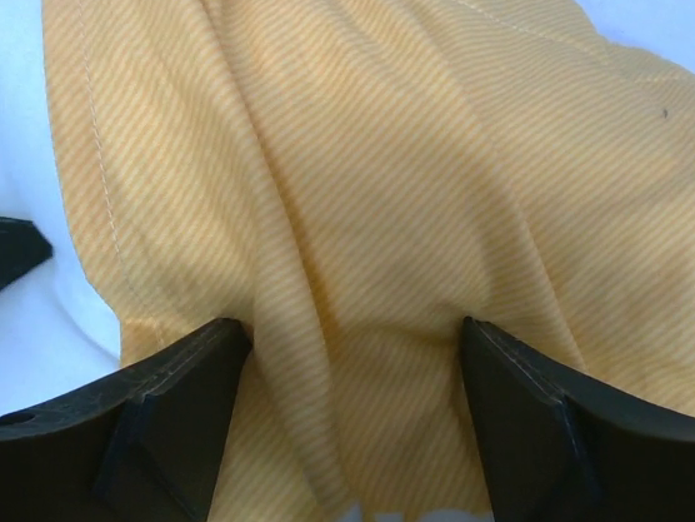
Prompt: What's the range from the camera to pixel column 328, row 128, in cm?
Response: About 12.8 centimetres.

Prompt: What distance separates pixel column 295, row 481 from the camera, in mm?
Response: About 129 millimetres.

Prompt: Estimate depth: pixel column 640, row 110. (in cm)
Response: About 15.1 centimetres.

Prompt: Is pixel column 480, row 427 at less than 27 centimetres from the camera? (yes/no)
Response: Yes.

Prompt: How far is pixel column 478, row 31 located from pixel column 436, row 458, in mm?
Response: About 128 millimetres.

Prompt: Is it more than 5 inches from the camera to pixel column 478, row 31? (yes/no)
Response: Yes.

